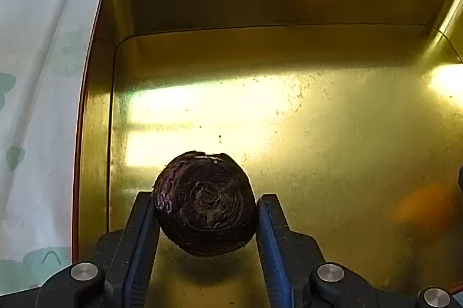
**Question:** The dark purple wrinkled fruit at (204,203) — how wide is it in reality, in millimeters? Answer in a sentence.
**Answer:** The dark purple wrinkled fruit at (204,203) has a width of 32 mm.

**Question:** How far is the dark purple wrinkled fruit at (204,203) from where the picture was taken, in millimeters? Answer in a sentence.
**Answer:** The depth of the dark purple wrinkled fruit at (204,203) is 109 mm.

